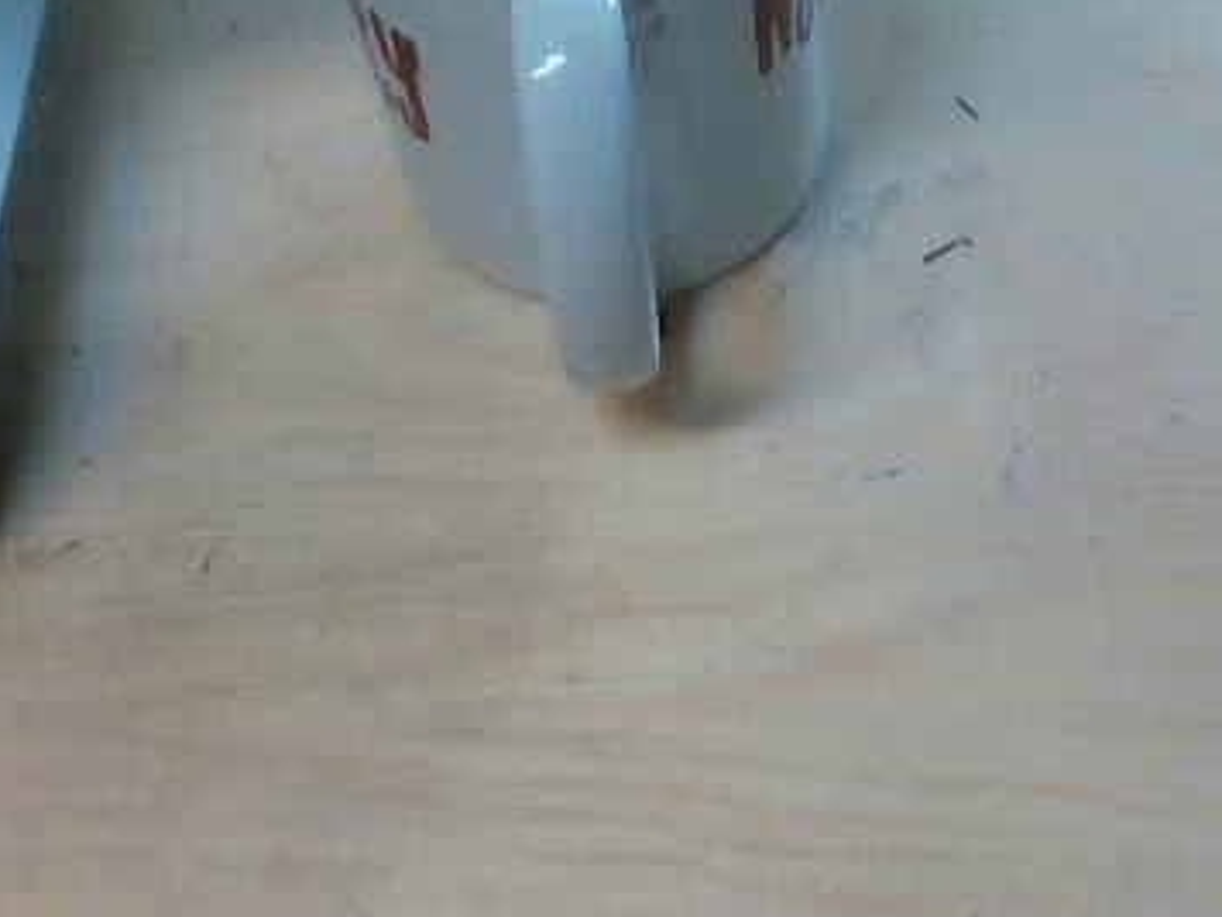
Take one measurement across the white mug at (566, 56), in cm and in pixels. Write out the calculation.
Real size: about 7.5 cm
Edge pixels: (372, 69), (817, 40)
Apparent size = sqrt((817 - 372)^2 + (69 - 40)^2) = 446 px
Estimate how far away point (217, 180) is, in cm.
40.6
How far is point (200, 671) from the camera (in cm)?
33.9
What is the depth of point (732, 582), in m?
0.338
